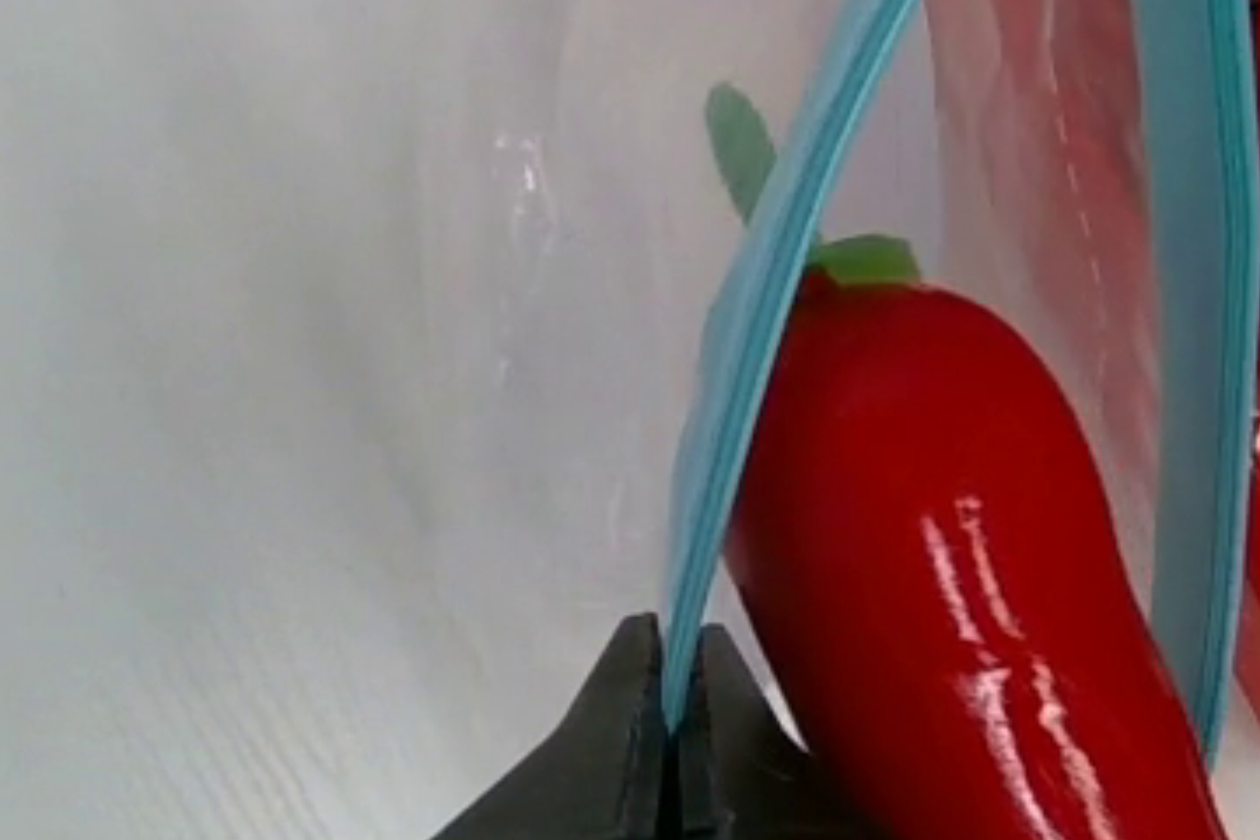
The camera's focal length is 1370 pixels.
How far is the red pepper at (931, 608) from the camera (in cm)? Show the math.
Actual size ~ 3.0 cm
Opposite edges: (773, 667), (1115, 542)
Size in the image = sqrt((1115 - 773)**2 + (667 - 542)**2) = 364 px
Distance = focal length * actual size / size in the image = 1370 * 3.0 / 364 = 11.3 cm
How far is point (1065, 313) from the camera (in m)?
0.320
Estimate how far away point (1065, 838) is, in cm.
10.2
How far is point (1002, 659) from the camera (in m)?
0.103
